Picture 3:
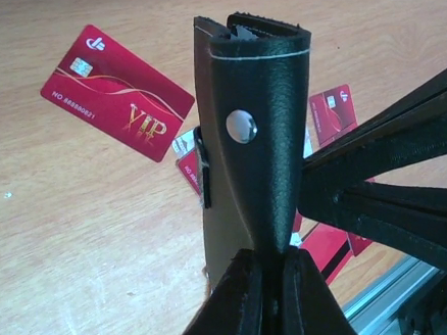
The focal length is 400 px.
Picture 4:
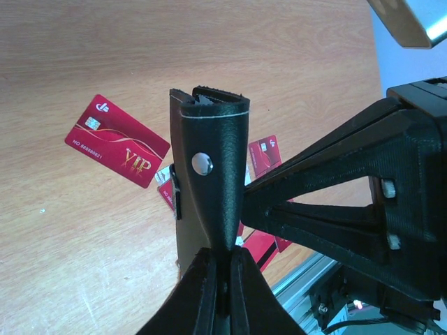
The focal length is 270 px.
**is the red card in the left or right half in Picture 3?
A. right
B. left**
B

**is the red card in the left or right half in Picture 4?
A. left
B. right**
A

